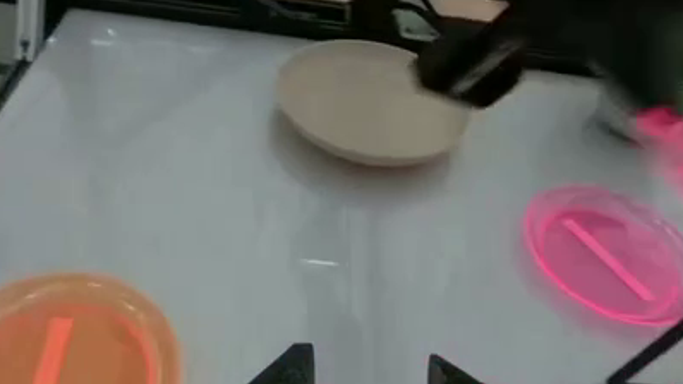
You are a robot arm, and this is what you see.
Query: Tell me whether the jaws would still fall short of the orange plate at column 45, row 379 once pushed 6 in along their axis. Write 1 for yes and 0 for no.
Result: 1
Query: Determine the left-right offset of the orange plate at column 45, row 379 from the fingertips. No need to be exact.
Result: 18 cm left.
